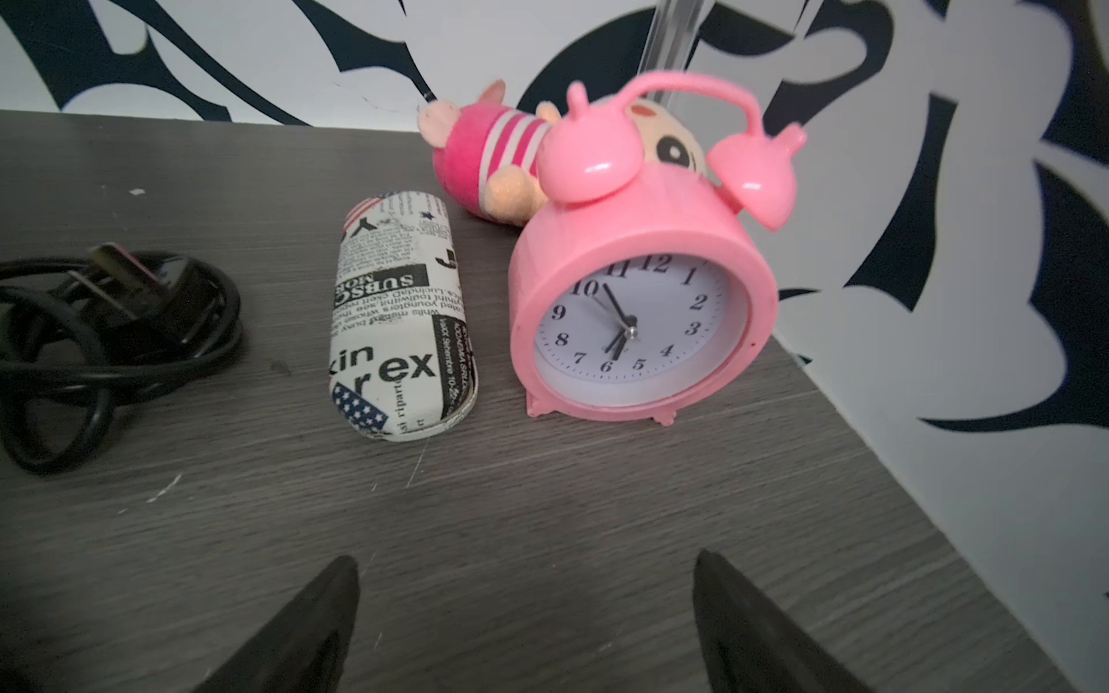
[INFO] the newsprint case near [399, 318] measured width: 57 millimetres
[INFO] nearer the camera, the pink alarm clock near [636, 312] or the plush toy near [486, 156]: the pink alarm clock
